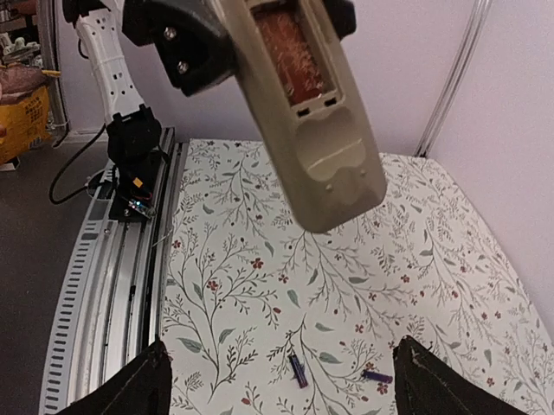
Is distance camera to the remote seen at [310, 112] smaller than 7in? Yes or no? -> yes
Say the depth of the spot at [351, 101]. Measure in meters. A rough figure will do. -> about 0.12m
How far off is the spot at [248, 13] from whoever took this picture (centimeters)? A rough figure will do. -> about 10cm
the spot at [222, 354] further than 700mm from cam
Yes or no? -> no
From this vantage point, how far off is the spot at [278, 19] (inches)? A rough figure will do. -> about 4in
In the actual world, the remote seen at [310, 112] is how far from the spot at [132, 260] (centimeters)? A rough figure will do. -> about 38cm
